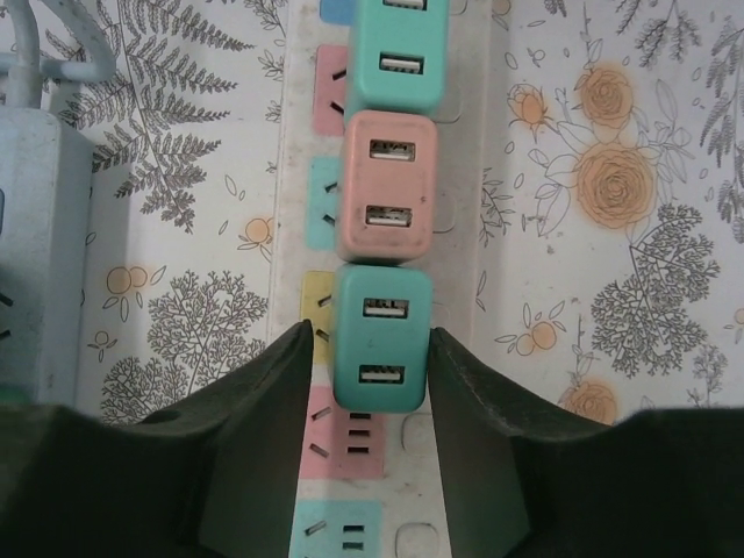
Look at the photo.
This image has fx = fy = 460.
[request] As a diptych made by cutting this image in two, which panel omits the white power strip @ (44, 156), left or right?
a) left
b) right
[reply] b
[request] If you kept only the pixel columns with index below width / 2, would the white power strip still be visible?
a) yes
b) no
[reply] a
